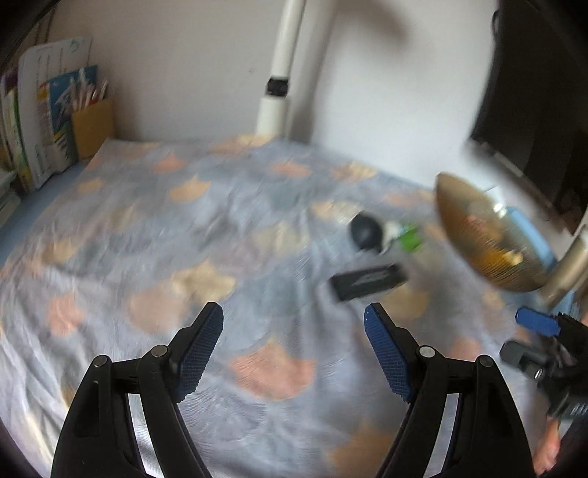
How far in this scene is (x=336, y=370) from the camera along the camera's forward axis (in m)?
0.143

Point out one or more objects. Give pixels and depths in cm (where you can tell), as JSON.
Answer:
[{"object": "golden bowl", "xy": [485, 235], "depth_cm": 18.6}, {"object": "white lamp pole", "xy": [279, 73], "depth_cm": 25.2}, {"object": "cardboard holder", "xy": [92, 127]}, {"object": "black flat box", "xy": [369, 280], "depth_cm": 19.8}, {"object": "patterned cloth", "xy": [184, 257], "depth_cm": 19.0}, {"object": "dark monitor", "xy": [533, 91]}]

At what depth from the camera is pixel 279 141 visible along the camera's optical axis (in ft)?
1.023

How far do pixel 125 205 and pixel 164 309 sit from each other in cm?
16.6

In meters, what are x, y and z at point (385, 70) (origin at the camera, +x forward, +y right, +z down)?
(0.289, 0.168, -0.314)

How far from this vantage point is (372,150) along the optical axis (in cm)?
40.3

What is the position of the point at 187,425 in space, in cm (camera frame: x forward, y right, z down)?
(9.6, -6.4, 11.1)

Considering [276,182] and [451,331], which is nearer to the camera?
[451,331]

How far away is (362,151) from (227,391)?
1.447 ft

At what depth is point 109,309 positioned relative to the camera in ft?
0.442

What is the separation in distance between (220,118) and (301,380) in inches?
16.76

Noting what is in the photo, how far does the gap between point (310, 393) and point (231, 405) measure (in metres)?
0.053

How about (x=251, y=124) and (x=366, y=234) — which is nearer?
(x=366, y=234)

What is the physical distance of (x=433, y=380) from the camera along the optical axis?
0.174 feet

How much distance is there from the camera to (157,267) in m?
0.176

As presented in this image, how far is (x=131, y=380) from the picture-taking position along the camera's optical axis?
0.177ft

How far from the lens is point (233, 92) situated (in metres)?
0.330

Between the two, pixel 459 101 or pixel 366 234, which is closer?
pixel 366 234
